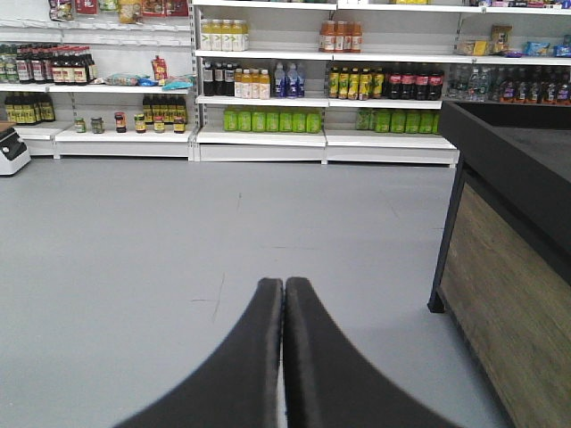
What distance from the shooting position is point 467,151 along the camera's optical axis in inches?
47.22

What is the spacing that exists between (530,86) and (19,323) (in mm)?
3198

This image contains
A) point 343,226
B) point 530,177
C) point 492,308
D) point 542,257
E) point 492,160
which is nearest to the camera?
point 530,177

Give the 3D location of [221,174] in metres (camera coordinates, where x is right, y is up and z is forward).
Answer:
(-0.391, 0.166, 2.876)

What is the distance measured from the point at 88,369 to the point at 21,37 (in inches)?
109.18

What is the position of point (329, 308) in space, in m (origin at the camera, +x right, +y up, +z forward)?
(0.176, -0.401, 1.617)

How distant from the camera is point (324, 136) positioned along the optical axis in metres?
3.180

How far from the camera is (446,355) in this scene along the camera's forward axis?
142.0 centimetres

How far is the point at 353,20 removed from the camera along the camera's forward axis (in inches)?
122.26

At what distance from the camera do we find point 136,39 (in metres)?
3.164

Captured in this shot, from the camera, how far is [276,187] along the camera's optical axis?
268.0 cm

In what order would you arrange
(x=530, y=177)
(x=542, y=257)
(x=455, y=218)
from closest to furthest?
1. (x=530, y=177)
2. (x=542, y=257)
3. (x=455, y=218)

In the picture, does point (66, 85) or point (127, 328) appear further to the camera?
point (66, 85)

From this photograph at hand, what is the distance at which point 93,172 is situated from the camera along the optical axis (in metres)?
2.834

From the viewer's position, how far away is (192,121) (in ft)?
11.149

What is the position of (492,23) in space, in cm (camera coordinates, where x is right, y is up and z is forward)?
(148.7, 124.1, 311.7)

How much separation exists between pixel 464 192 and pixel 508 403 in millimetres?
599

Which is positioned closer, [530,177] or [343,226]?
[530,177]

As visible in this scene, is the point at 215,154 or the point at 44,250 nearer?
the point at 44,250

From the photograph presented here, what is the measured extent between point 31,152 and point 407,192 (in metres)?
2.524

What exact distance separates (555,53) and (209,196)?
2567 mm

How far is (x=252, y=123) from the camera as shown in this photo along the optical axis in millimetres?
3192

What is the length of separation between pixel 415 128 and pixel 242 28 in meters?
1.423
